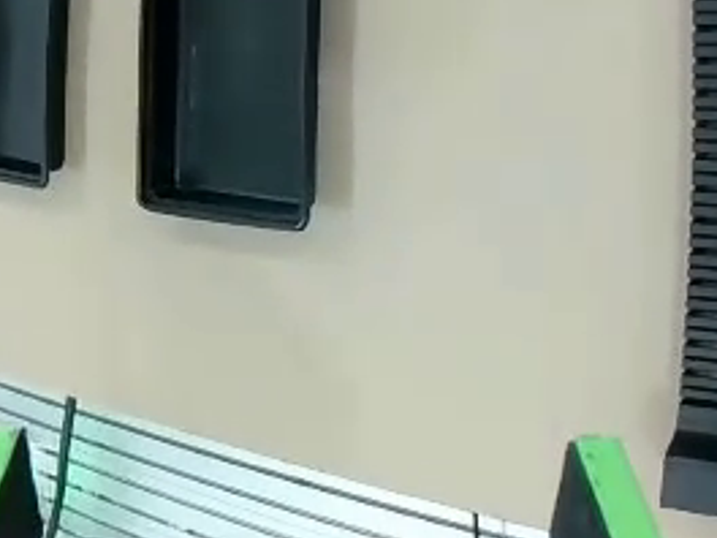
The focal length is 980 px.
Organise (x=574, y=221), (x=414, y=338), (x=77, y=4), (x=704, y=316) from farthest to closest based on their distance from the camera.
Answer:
1. (x=77, y=4)
2. (x=414, y=338)
3. (x=574, y=221)
4. (x=704, y=316)

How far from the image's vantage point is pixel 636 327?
0.522 m

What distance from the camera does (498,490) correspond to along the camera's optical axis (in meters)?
0.580

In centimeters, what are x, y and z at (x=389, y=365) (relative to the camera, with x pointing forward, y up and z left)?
(60.7, -6.0, -2.0)

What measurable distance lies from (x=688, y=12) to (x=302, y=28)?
22.4 centimetres

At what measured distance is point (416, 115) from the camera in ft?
1.869

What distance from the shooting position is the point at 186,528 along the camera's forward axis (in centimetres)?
92.1

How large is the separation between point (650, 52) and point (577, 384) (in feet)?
0.619

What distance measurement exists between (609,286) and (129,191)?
358mm

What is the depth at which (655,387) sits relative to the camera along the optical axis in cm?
52.1

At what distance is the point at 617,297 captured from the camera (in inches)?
20.68

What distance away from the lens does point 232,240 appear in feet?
2.146

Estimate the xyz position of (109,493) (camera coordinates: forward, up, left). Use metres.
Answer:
(0.971, -0.236, 0.254)

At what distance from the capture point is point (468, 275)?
1.870ft

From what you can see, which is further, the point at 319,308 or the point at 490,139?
the point at 319,308

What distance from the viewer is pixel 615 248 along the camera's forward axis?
522mm

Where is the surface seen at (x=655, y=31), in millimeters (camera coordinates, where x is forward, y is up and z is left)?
(489, 123, -159)

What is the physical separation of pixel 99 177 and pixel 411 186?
263mm

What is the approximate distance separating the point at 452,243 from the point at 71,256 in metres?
0.326

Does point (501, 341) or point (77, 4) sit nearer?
point (501, 341)

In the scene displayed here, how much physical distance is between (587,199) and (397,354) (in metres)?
0.157

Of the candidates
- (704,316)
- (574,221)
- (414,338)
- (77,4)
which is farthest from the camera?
(77,4)

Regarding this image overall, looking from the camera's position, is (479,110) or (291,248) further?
(291,248)
